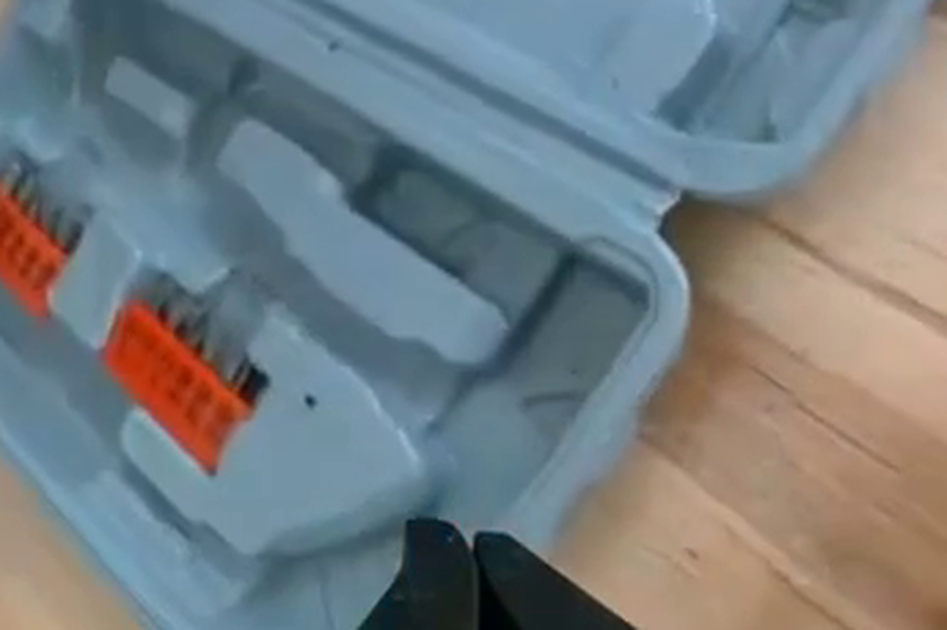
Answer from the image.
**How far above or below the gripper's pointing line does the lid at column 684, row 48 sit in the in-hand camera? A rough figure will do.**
For the arm to point straight at the lid at column 684, row 48, its up/down shift in the gripper's own frame is 6 cm up.

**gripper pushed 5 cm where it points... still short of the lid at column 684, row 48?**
Yes.

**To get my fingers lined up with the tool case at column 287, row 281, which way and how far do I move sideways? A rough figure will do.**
The side-to-side move that centers the gripper on the tool case at column 287, row 281 is 3 cm left.

